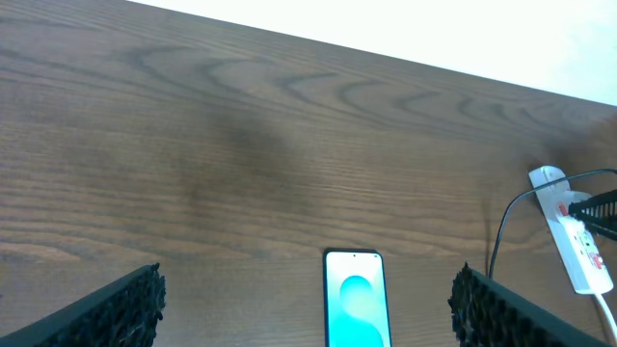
how much to nudge the hand left or right for the phone at [354, 279]
Use cm.
5.1cm to the right
How far does the hand need to go straight ahead to be even with the phone at [354, 279], in cm?
Roughly 20.3cm
